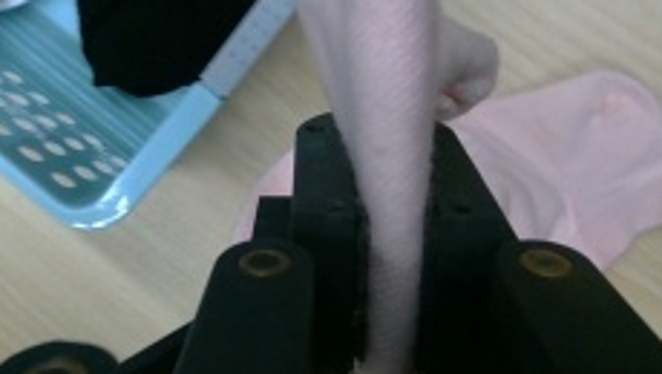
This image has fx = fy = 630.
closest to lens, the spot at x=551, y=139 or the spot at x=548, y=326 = The spot at x=548, y=326
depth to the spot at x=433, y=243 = 8.2 cm
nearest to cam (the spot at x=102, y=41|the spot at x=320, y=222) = The spot at x=320, y=222
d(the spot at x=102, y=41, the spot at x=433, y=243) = 22.2 cm
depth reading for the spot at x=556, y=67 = 27.0 cm
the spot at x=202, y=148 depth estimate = 28.5 cm
